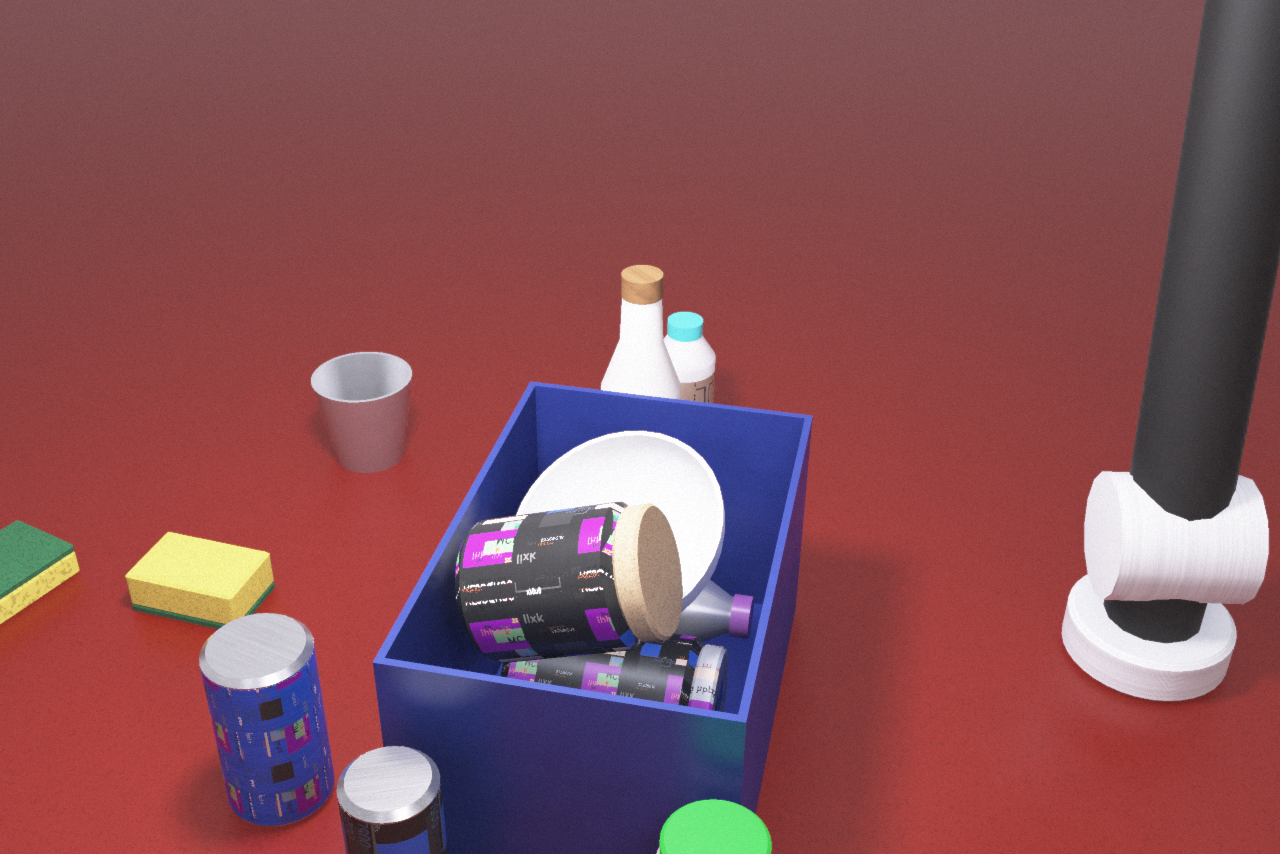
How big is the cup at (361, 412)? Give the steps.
Actual size ~ 10.6 cm
Opposite edges: (361, 352), (361, 472)
Size in pixels = 472 - 352 = 120 px
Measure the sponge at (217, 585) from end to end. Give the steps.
Actual size ~ 9.8 cm
Opposite edges: (132, 568), (267, 595)
Size in pixels = sqrt((267 - 132)**2 + (595 - 568)**2) = 138 px
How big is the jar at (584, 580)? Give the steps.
Actual size ~ 13.1 cm
Opposite edges: (456, 598), (680, 568)
Size in pixels = sqrt((680 - 456)**2 + (598 - 568)**2) = 226 px
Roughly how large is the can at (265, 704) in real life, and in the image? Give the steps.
Actual size ~ 13.2 cm
Opposite edges: (250, 615), (285, 824)
Size in pixels = sqrt((285 - 250)**2 + (824 - 615)**2) = 212 px
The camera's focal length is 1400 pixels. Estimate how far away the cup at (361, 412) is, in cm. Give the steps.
Distance from the camera = focal length * actual size / size in pixels = 1400 * 10.6 / 120 = 123.7 cm
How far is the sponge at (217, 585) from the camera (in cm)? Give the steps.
Distance from the camera = focal length * actual size / size in pixels = 1400 * 9.8 / 138 = 99.4 cm
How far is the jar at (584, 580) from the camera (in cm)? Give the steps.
Distance from the camera = focal length * actual size / size in pixels = 1400 * 13.1 / 226 = 81.2 cm
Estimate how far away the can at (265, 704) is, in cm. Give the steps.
Distance from the camera = focal length * actual size / size in pixels = 1400 * 13.2 / 212 = 87.2 cm
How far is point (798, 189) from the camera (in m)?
1.72
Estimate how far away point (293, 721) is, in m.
0.82
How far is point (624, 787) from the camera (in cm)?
74.9
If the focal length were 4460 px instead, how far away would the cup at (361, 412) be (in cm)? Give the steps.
Distance from the camera = focal length * actual size / size in pixels = 4460 * 10.6 / 120 = 394.0 cm
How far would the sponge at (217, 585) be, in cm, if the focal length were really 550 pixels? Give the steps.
Distance from the camera = focal length * actual size / size in pixels = 550 * 9.8 / 138 = 39.1 cm
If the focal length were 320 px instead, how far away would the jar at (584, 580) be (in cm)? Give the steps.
Distance from the camera = focal length * actual size / size in pixels = 320 * 13.1 / 226 = 18.5 cm
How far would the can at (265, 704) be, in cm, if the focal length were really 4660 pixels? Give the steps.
Distance from the camera = focal length * actual size / size in pixels = 4660 * 13.2 / 212 = 290.2 cm
